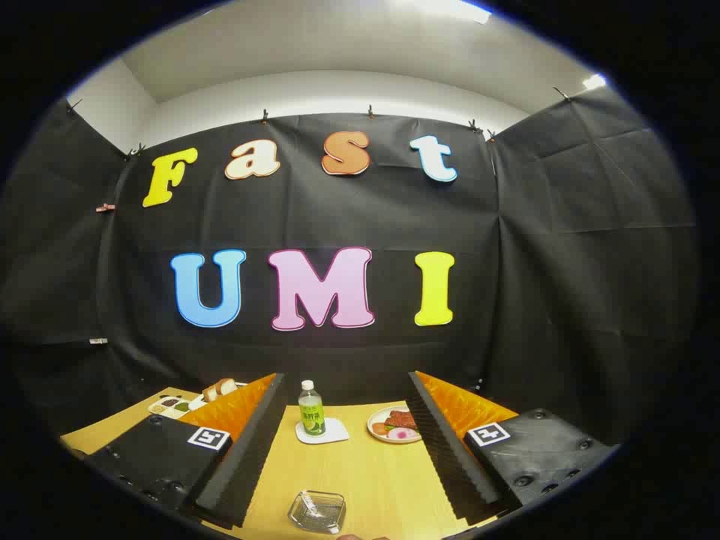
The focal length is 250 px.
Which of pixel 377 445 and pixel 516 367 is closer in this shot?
pixel 377 445

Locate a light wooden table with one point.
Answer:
(380, 480)

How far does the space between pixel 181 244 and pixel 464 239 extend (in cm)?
111.5

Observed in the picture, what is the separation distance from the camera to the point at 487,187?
3.149 ft

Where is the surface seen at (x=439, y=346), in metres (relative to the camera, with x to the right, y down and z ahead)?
(0.306, 0.334, 0.866)

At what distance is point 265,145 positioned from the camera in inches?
33.25

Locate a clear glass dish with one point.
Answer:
(317,511)

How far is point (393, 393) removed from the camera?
0.821 meters

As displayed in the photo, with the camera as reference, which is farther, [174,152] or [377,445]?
[174,152]

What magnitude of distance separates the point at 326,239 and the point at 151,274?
2.470ft

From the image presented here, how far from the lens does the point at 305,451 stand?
442 millimetres

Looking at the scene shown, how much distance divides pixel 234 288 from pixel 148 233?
515 mm

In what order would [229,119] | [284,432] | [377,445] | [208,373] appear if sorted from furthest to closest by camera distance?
[229,119] > [208,373] > [284,432] > [377,445]

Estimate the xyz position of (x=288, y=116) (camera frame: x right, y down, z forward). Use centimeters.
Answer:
(-31.1, -80.5, 87.4)

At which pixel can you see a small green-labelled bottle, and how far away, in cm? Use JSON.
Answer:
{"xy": [311, 408], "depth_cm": 51.3}

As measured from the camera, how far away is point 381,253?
86.1 cm

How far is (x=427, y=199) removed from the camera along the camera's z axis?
906 millimetres

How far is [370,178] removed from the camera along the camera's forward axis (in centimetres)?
88.3

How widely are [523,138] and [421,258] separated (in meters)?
0.867

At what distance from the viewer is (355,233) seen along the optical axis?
855mm
